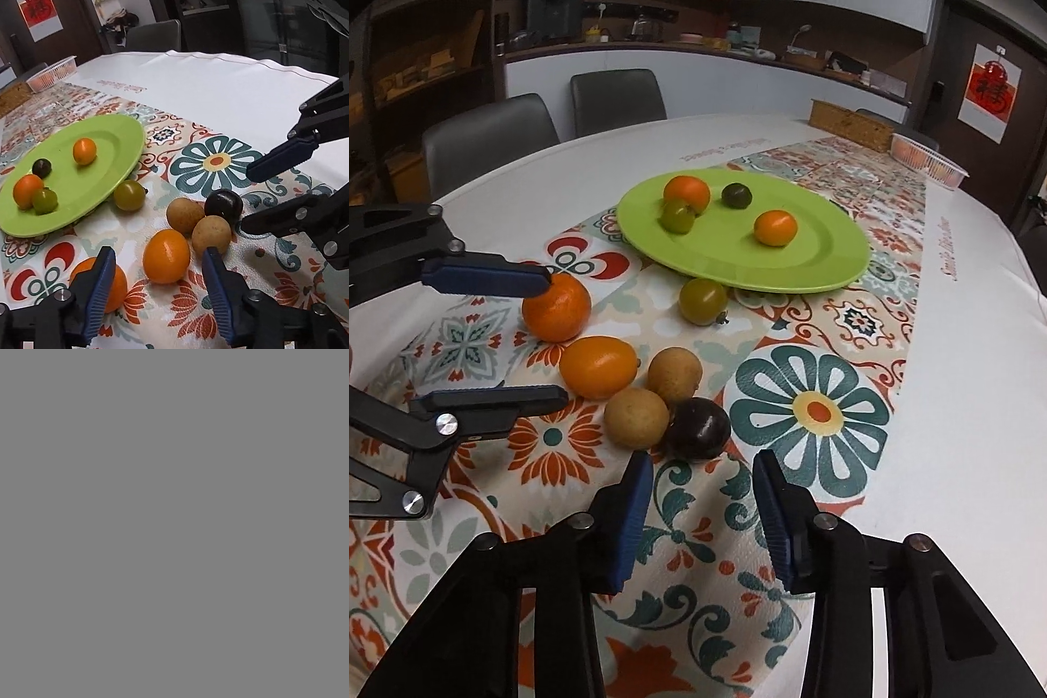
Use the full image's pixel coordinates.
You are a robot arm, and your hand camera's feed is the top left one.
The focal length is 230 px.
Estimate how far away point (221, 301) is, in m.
0.079
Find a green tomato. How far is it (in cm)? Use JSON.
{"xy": [128, 194], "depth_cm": 19.4}
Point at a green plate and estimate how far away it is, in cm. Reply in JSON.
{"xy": [105, 179], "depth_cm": 23.5}
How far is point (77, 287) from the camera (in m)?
0.084
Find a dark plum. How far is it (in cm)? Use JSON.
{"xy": [223, 203], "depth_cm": 16.0}
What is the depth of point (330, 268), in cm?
11.9
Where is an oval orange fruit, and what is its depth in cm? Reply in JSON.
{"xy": [167, 255], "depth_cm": 14.0}
